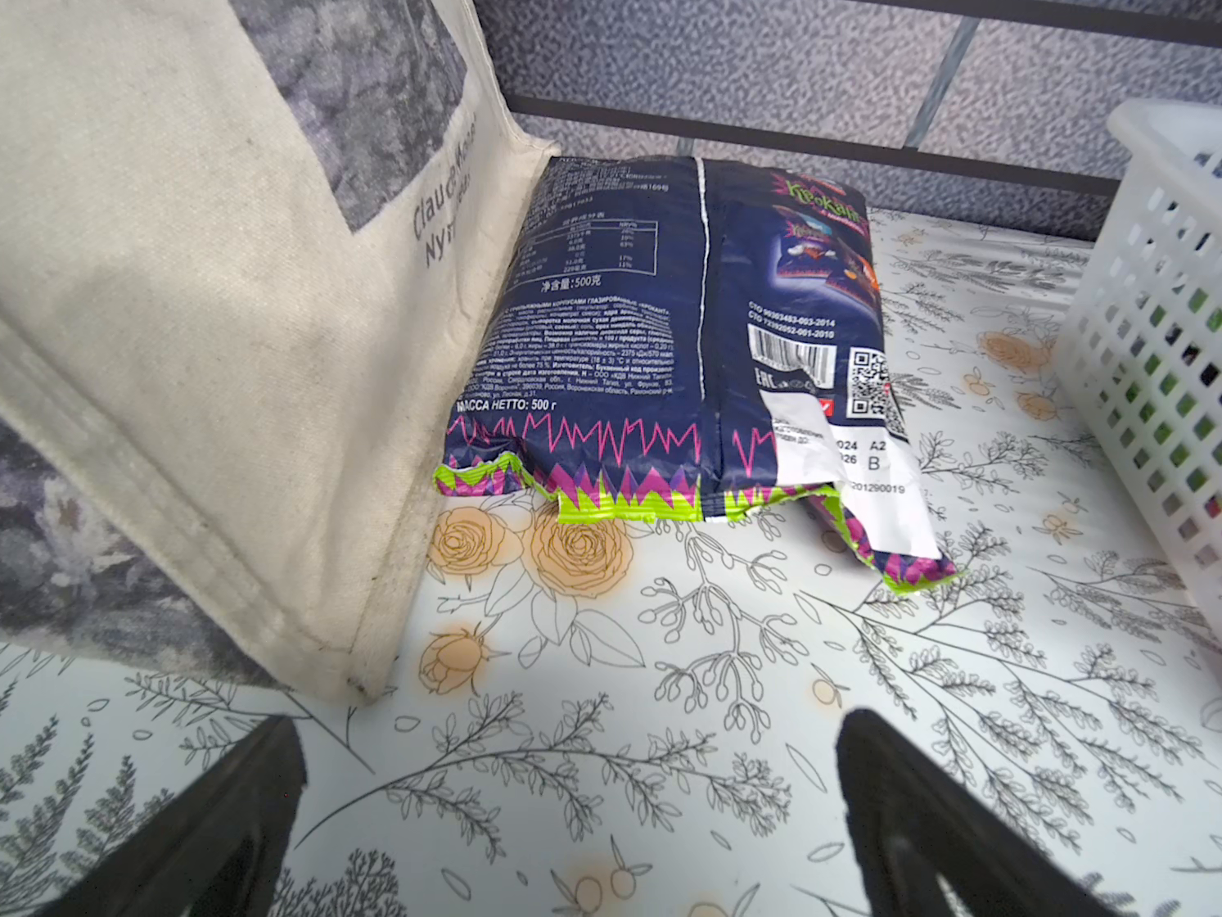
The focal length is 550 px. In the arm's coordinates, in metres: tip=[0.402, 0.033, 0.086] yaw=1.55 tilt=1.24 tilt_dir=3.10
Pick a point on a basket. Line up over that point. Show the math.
Basket: pixel (1201, 332)
Where the gripper would land: (544, 827)
Error right in the image ≈ 0.220 m
Error up in the image ≈ 0.125 m
Image right, in the arm's axes = (cos(yaw), sin(yaw)) = (cos(1.55), sin(1.55)) = (0.021, 1.000)
Image up, in the arm's axes = (-sin(yaw), cos(yaw)) = (-1.000, 0.021)
Move = error right × image right + error up × image up = 0.220 × (0.021, 1.000) + 0.125 × (-1.000, 0.021) = (-0.120, 0.223) m
Target = tip + move = (0.402, 0.033) + (-0.120, 0.223) = (0.282, 0.256) m
Length of the move = √((-0.120)² + 0.223²) = 0.253 m
Already lined up (within 0.02 m)? 0.253 ≥ 0.02, so no
